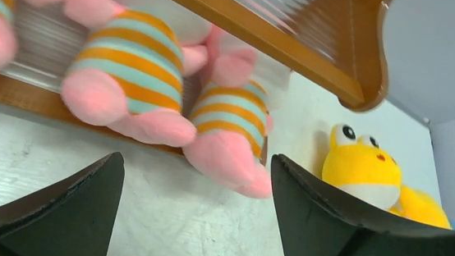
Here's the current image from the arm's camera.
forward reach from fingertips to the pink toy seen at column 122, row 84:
7.2 cm
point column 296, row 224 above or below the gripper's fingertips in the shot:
below
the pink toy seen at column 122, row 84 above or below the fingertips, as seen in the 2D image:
above
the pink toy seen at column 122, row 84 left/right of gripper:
left
